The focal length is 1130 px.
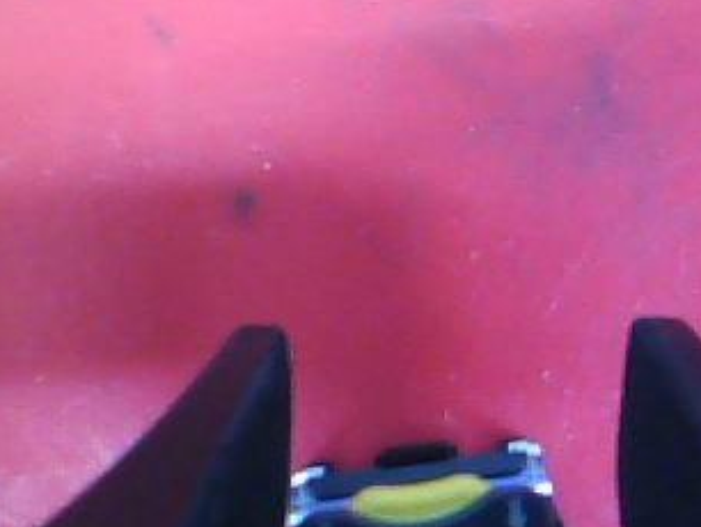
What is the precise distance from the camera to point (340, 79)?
0.159 meters

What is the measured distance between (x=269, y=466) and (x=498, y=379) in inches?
2.50

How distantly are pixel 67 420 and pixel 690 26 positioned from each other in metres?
0.103

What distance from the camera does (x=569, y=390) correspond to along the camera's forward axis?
0.524 ft

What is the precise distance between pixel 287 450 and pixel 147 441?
0.93 inches

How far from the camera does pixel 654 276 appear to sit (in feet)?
0.523

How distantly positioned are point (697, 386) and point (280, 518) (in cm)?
4.1

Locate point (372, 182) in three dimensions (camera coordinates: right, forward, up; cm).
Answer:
(0.3, 16.0, 1.1)

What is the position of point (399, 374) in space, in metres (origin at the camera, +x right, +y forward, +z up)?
(0.007, 0.160, -0.015)

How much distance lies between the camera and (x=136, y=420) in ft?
0.528

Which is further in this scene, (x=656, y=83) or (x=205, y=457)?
(x=656, y=83)

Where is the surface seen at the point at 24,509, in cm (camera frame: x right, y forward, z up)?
(-4.3, 16.2, -3.2)

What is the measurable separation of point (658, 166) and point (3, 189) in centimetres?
9.1

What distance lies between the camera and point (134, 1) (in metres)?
0.160

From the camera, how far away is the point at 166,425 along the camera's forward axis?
9.4 cm

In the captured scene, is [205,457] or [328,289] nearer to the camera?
[205,457]

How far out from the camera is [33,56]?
160mm

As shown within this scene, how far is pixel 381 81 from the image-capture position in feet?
0.523

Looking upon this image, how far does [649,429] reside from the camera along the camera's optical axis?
0.348 ft

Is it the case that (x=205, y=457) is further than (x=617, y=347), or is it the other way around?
(x=617, y=347)

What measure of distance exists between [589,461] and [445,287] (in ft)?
0.102
